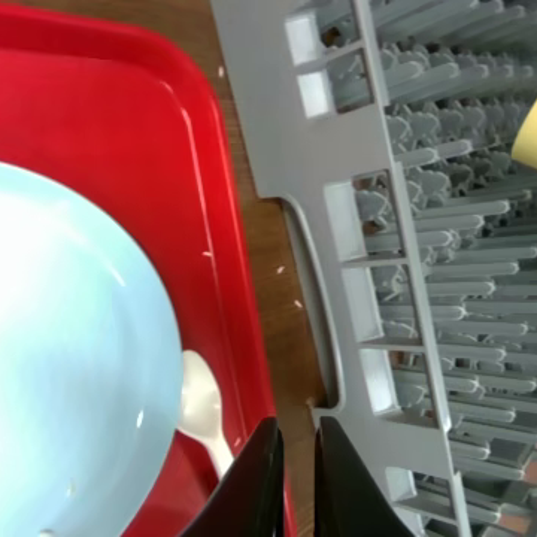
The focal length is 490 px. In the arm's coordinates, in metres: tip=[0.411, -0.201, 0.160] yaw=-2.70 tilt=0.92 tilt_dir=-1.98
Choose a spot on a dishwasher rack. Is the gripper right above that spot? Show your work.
Dishwasher rack: pixel (410, 236)
Spot straight below the gripper: (34, 369)
Error right in the image ≈ 0.154 m
Error up in the image ≈ 0.068 m
Image right, in the arm's axes = (cos(yaw), sin(yaw)) = (cos(-2.70), sin(-2.70)) = (-0.904, -0.427)
Image up, in the arm's axes = (-sin(yaw), cos(yaw)) = (0.427, -0.904)
Move = error right × image right + error up × image up = 0.154 × (-0.904, -0.427) + 0.068 × (0.427, -0.904) = (-0.110, -0.127) m
Goal = tip + move = (0.411, -0.201) + (-0.110, -0.127) = (0.301, -0.328) m
Distance to move = √((-0.110)² + (-0.127)²) = 0.168 m
Lined up (within 0.02 m)? 0.168 ≥ 0.02, so no
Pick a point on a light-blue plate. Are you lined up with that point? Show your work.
Light-blue plate: pixel (2, 336)
Spot straight below the gripper: (34, 369)
Error right in the image ≈ -0.014 m
Error up in the image ≈ 0.015 m
Image right, in the arm's axes = (cos(yaw), sin(yaw)) = (cos(-2.70), sin(-2.70)) = (-0.904, -0.427)
Image up, in the arm's axes = (-sin(yaw), cos(yaw)) = (0.427, -0.904)
Move = error right × image right + error up × image up = -0.014 × (-0.904, -0.427) + 0.015 × (0.427, -0.904) = (0.019, -0.008) m
Goal = tip + move = (0.411, -0.201) + (0.019, -0.008) = (0.430, -0.209) m
Distance to move = √(0.019² + (-0.008)²) = 0.021 m
Lined up (within 0.02 m)? 0.021 ≥ 0.02, so no
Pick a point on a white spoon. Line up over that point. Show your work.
White spoon: pixel (202, 404)
Spot straight below the gripper: (34, 369)
Error right in the image ≈ 0.084 m
Error up in the image ≈ -0.024 m
Image right, in the arm's axes = (cos(yaw), sin(yaw)) = (cos(-2.70), sin(-2.70)) = (-0.904, -0.427)
Image up, in the arm's axes = (-sin(yaw), cos(yaw)) = (0.427, -0.904)
Move = error right × image right + error up × image up = 0.084 × (-0.904, -0.427) + (-0.024) × (0.427, -0.904) = (-0.086, -0.014) m
Goal = tip + move = (0.411, -0.201) + (-0.086, -0.014) = (0.325, -0.215) m
Distance to move = √((-0.086)² + (-0.014)²) = 0.087 m
Lined up before moving (within 0.02 m)? 0.087 ≥ 0.02, so no
